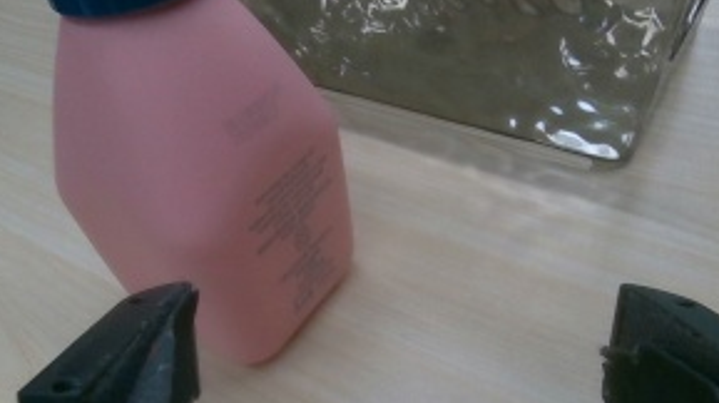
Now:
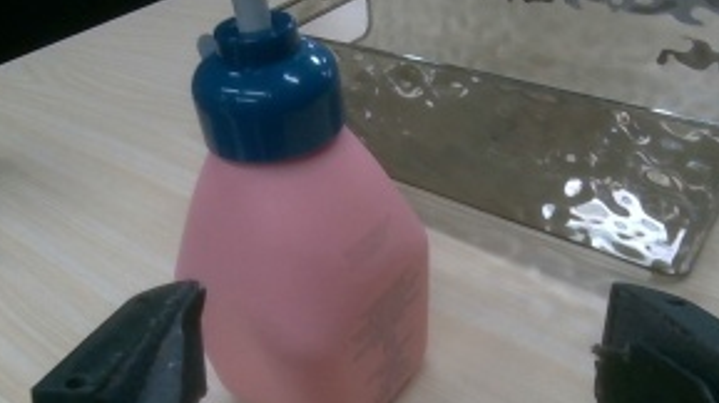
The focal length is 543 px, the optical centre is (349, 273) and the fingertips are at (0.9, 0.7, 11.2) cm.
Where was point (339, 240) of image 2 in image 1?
[219, 109]
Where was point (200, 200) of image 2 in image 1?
[60, 77]
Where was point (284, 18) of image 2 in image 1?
out of view
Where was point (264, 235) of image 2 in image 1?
[130, 105]
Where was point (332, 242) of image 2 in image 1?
[210, 111]
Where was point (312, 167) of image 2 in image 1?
[175, 21]
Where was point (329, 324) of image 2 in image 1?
[220, 209]
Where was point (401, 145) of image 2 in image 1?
[326, 51]
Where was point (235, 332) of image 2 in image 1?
[116, 227]
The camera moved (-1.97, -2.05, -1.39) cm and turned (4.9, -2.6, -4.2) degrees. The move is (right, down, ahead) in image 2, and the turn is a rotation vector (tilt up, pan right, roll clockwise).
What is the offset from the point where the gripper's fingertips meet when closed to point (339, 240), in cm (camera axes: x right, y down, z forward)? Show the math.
Same point in image 1: (219, 109)
Lens distortion: small
With the camera's turn undone = (219, 109) rotated by (-4.9, 2.6, 4.2) degrees = (258, 152)
Parallax in y = 152 − 240 = -88 px
Pixels from centre = 152 − 273 = -121 px
Depth = (focal length × move down − pixels from centre × move ahead) / parallax = (543 × (-2.05) − (-121) × (-1.39)) / (-88) = (-1113.15 − 168.19) / (-88) = -1281.34 / (-88) = 14.6 cm
Right of the camera = (x − centre x) × depth / focal length = (339 − 349) × 14.6 / 543 = -0.3 cm
Down from the camera = (y − centre y) × depth / focal length = (240 − 273) × 14.6 / 543 = -0.9 cm
Offset = (right, down, depth) − fingertips = (-0.3, -0.9, 14.6) − (0.9, 0.7, 11.2) = (-1.2, -1.6, 3.4) cm
Would closing now pinch that exact spot? no
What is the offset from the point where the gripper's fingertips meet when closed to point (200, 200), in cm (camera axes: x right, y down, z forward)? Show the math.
Same point in image 1: (60, 77)
Lens distortion: small
With the camera's turn undone = (60, 77) rotated by (-4.9, 2.6, 4.2) degrees = (111, 113)
Parallax in x = 111 − 200 = -89 px
Pixels from centre = 111 − 349 = -238 px
Depth = (focal length × move right − pixels from centre × move ahead) / parallax = (543 × (-1.97) − (-238) × (-1.39)) / (-89) = (-1069.71 − 330.82) / (-89) = -1400.53 / (-89) = 15.7 cm
Right of the camera = (x − centre x) × depth / focal length = (200 − 349) × 15.7 / 543 = -4.3 cm
Down from the camera = (y − centre y) × depth / focal length = (200 − 273) × 15.7 / 543 = -2.1 cm
Offset = (right, down, depth) − fingertips = (-4.3, -2.1, 15.7) − (0.9, 0.7, 11.2) = (-5.2, -2.8, 4.5) cm
Would closing now pinch that exact spot? no
